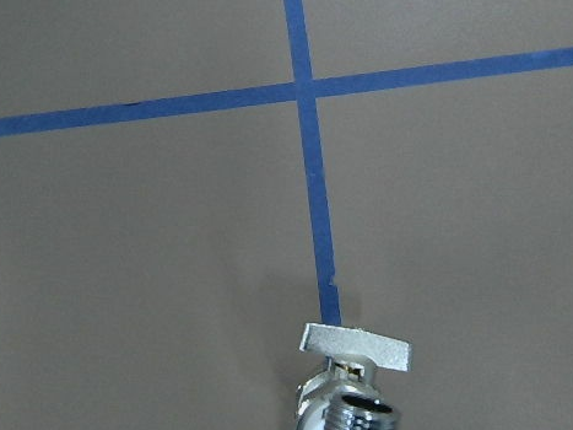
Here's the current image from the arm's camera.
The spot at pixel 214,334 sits 30.1 cm from the camera.
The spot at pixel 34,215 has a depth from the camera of 30.8 cm.
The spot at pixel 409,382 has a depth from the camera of 29.5 cm.
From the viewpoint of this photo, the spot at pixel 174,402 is 30.1 cm away.
